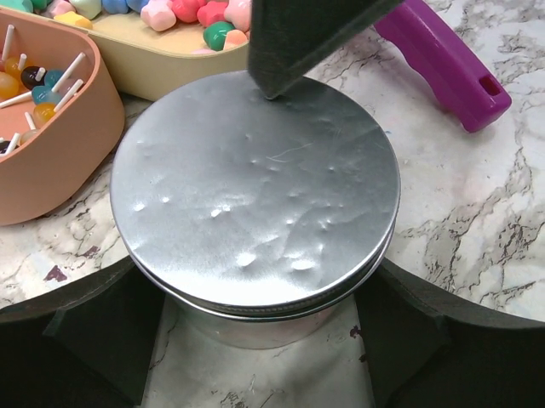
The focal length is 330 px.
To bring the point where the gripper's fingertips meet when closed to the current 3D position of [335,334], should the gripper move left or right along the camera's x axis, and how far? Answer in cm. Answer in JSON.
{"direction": "right", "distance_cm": 3.1}

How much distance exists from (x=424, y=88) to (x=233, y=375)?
20.7 centimetres

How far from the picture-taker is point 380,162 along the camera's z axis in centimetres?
9.3

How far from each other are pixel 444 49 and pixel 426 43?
0.012 m

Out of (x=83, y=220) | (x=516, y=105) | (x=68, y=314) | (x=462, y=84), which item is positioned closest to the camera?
(x=68, y=314)

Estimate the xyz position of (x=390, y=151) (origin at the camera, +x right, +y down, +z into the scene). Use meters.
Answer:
(0.033, -0.016, 0.095)

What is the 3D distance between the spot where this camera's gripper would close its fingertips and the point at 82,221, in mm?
91

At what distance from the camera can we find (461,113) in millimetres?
197

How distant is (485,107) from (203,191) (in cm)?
17.5

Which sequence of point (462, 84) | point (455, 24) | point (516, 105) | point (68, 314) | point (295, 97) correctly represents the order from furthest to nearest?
point (455, 24)
point (516, 105)
point (462, 84)
point (295, 97)
point (68, 314)

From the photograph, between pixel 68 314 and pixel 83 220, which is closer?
pixel 68 314

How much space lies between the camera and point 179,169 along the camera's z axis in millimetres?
91

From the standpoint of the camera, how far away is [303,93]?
10.7 centimetres

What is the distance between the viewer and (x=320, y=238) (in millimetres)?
82

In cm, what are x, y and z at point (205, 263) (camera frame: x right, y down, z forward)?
(-1.6, 1.3, 7.8)

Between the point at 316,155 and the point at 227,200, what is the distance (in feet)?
0.093

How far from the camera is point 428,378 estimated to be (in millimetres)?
75

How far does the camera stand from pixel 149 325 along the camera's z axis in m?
0.122

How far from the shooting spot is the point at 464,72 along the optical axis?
7.39 inches

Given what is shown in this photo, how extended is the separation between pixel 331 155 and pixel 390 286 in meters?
0.042

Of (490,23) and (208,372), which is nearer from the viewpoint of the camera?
(208,372)

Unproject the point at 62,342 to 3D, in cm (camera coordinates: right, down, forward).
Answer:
(-4.6, 3.0, 7.2)

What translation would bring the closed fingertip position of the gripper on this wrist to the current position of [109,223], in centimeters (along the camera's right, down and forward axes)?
(-7.5, -1.1, 1.5)

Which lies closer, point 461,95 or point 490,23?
point 461,95

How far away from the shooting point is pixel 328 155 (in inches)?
3.71

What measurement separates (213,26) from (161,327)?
0.194m

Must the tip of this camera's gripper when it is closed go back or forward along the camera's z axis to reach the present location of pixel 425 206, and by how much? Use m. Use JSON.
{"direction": "forward", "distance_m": 0.024}
